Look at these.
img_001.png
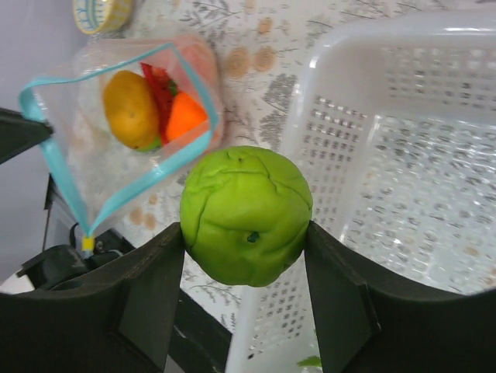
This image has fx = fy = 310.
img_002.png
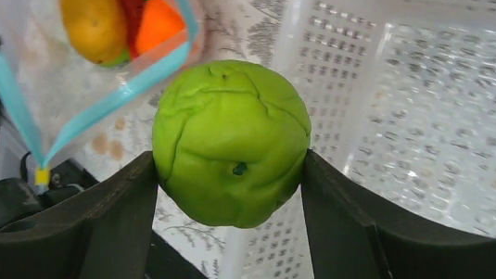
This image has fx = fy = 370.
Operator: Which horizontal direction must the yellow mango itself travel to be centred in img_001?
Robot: right
